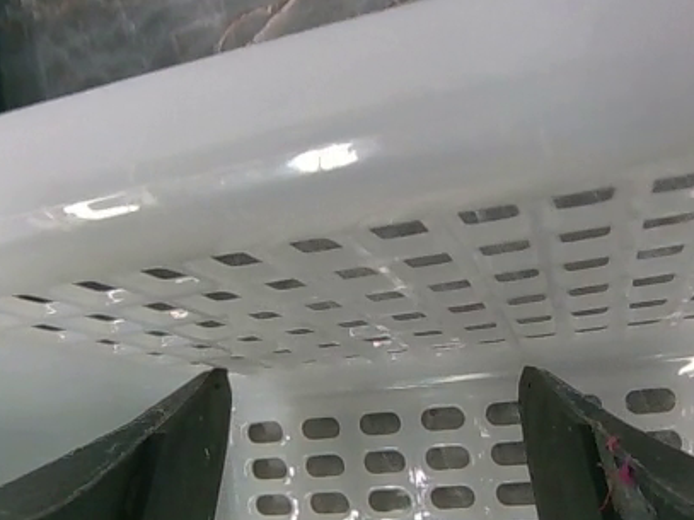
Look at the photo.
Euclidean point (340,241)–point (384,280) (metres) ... 0.019
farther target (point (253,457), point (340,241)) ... point (253,457)
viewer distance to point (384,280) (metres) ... 0.098
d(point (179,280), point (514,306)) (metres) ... 0.057
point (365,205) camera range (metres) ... 0.072
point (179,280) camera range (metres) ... 0.097
